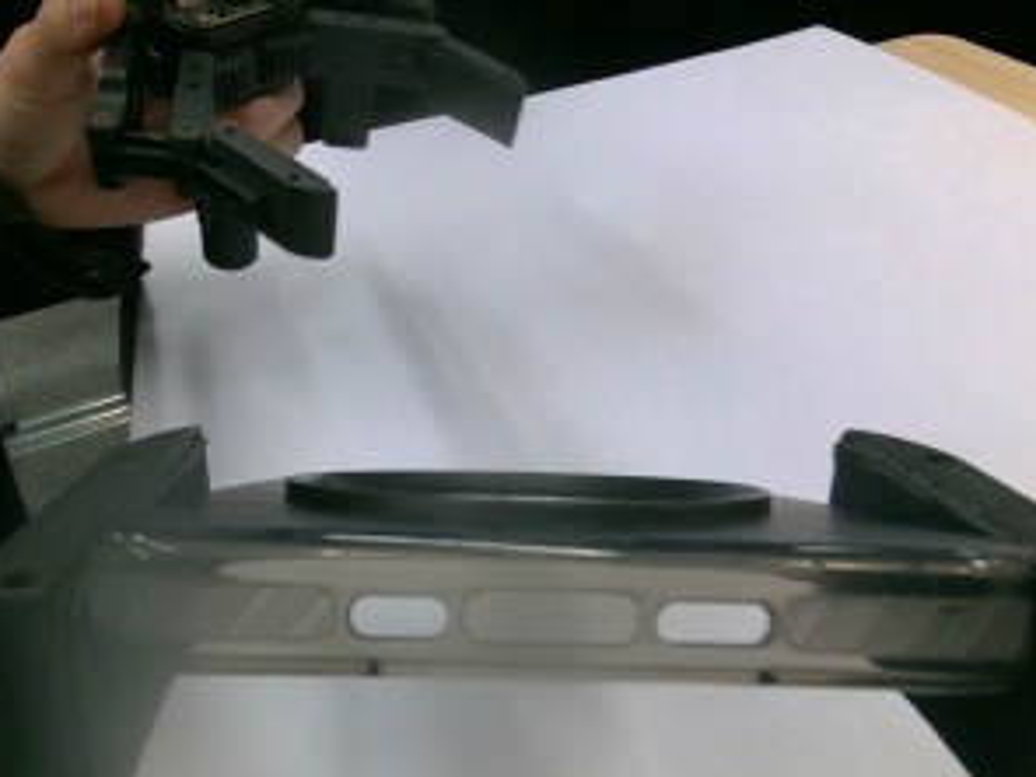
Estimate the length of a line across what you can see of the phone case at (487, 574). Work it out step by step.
True size ≈ 8.4 cm
Edge pixels: (86, 565), (1027, 588)
Size in pixels = sqrt((1027 - 86)^2 + (588 - 565)^2) = 941 px
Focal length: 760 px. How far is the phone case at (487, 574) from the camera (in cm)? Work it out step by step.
Distance = focal length * true size / size in pixels = 760 * 8.4 / 941 = 6.8 cm
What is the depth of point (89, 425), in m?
1.396
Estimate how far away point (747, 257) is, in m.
0.363
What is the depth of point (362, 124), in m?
0.283
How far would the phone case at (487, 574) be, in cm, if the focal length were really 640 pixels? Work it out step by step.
Distance = focal length * true size / size in pixels = 640 * 8.4 / 941 = 5.7 cm
